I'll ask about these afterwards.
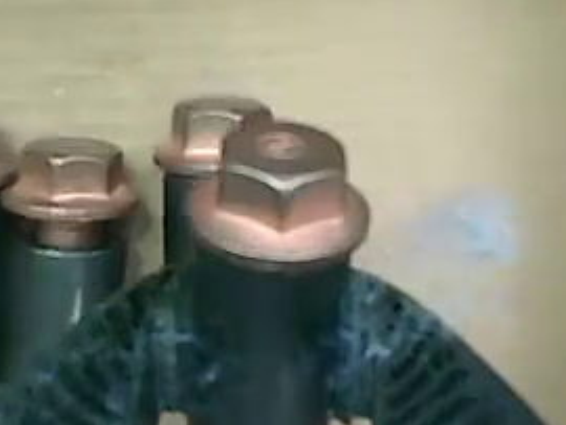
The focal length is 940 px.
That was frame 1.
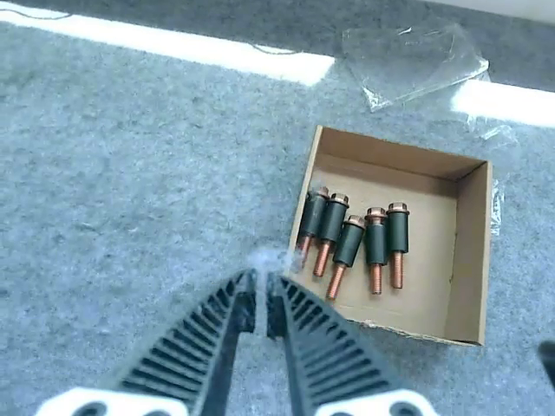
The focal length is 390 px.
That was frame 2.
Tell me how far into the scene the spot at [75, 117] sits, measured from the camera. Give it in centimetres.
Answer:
37.6 cm
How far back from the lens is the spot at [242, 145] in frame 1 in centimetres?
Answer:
10.6 cm
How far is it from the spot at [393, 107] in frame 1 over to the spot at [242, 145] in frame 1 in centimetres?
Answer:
6.2 cm
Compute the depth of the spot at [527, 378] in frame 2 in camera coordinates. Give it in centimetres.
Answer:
32.5 cm
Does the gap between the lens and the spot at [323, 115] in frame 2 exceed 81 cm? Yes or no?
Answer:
no
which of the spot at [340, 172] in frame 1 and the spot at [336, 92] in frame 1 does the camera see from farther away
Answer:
the spot at [336, 92] in frame 1
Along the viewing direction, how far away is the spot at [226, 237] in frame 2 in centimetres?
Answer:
34.7 cm
